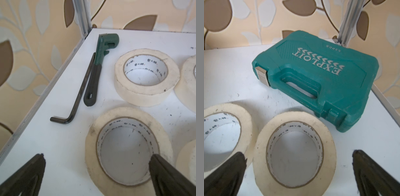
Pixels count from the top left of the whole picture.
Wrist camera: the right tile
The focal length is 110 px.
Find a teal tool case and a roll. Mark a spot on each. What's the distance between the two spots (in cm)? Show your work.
Teal tool case: pixel (316, 74), depth ≈ 21.8 cm
Roll: pixel (328, 141), depth ≈ 16.1 cm
Difference across the image ≈ 10.1 cm
Depth difference = 21.8 - 16.1 = 5.7 cm
Straight-line distance = √(difference across the image² + depth difference²) = √(10.1² + 5.7²) = 11.6 cm
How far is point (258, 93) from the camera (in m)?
0.26
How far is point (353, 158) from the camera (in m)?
0.10
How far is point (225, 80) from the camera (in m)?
0.28
